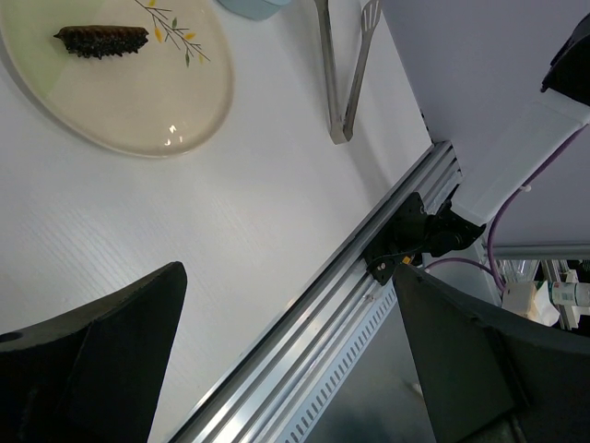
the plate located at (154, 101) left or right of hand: left
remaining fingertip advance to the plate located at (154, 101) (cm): 23.6
